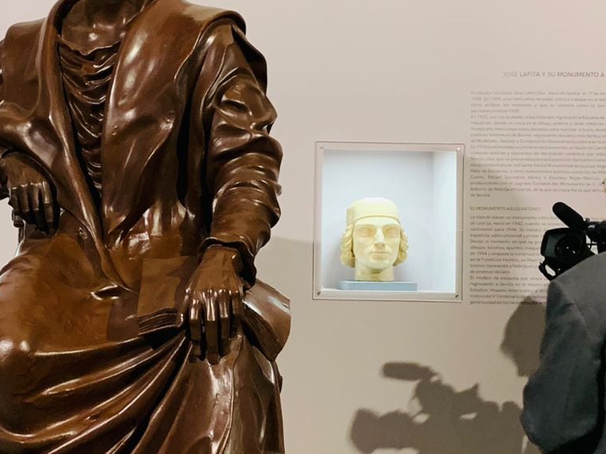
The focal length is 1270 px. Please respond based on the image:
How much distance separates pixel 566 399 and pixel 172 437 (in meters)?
0.86

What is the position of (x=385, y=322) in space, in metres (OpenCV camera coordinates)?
(0.33, 0.39, 5.29)

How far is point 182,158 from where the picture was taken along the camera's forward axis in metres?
3.30

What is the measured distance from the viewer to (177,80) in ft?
10.4

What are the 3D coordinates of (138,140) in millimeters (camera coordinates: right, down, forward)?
(-415, -217, 3174)

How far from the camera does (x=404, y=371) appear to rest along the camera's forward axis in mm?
5305

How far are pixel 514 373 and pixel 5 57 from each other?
283 cm

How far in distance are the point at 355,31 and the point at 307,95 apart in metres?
0.33

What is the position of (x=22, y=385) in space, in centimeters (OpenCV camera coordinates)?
(-62, 35, 276)

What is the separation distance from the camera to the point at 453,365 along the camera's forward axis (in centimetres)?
534

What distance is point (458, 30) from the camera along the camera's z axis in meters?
5.31

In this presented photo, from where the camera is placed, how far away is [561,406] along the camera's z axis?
2.76m

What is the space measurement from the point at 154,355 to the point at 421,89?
271 centimetres

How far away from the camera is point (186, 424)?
9.32ft

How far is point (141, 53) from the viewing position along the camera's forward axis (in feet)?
10.4

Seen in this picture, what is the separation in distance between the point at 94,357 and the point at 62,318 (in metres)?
0.14

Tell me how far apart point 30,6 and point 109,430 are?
108 inches

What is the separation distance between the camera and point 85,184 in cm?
320

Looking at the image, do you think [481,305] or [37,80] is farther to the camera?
[481,305]

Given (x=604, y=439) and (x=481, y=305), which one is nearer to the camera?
(x=604, y=439)

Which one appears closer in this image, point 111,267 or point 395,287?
point 111,267
